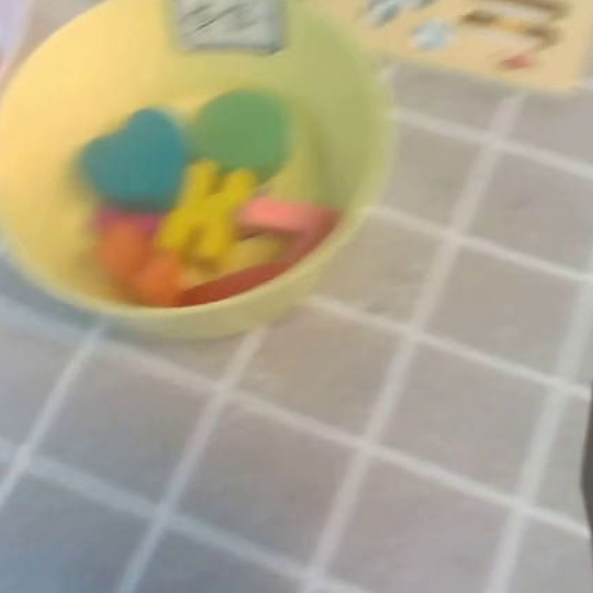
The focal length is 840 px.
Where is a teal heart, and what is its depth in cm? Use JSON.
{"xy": [135, 165], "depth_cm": 27.3}
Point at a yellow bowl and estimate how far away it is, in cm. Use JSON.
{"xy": [115, 61], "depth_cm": 29.3}
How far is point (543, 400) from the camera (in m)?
0.257
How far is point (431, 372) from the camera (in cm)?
26.3
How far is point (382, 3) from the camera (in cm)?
32.7
